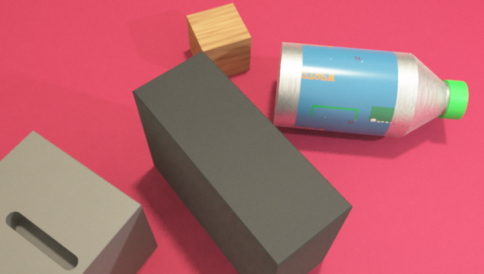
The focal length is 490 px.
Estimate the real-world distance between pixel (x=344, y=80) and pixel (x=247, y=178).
12.4cm
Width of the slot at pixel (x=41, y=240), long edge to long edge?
0.9cm
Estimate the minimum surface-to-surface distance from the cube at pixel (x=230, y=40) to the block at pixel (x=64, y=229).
13.5cm
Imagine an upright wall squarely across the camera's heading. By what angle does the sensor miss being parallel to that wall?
59°
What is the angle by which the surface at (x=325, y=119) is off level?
80°
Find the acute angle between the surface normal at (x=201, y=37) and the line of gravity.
1°
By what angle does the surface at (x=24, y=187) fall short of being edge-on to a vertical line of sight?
90°
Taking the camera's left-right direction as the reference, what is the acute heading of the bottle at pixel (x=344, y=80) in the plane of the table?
6°
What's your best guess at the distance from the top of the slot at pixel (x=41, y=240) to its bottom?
1.5cm
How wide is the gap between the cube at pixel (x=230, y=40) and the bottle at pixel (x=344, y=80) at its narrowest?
2.5cm
